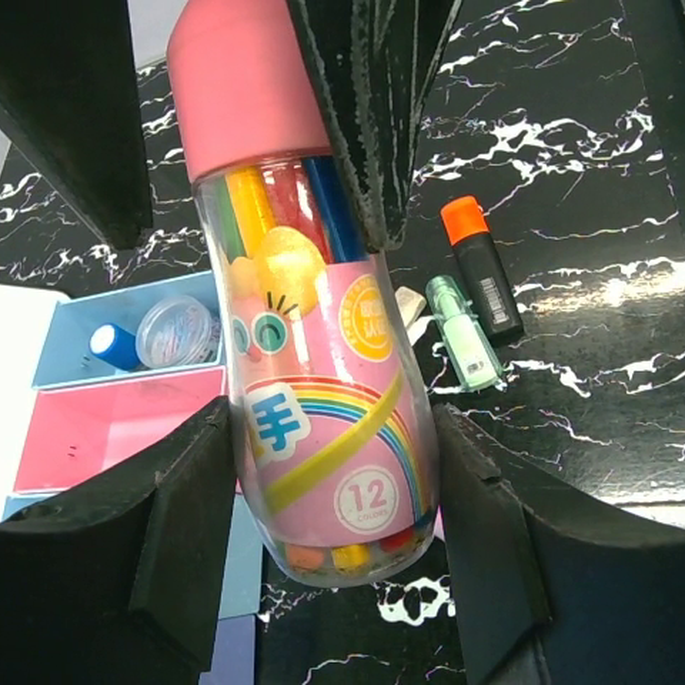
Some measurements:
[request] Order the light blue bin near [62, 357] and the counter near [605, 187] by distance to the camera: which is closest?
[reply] Looks like the counter.
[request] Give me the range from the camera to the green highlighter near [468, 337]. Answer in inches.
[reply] That's 14.0 in.
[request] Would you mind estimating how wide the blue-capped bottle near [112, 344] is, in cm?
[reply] Somewhere near 3.6 cm.
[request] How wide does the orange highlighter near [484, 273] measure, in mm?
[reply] I'd put it at 28 mm.
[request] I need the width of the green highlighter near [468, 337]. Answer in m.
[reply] Something like 0.026 m.
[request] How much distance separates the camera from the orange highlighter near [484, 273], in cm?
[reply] Its depth is about 36.8 cm.
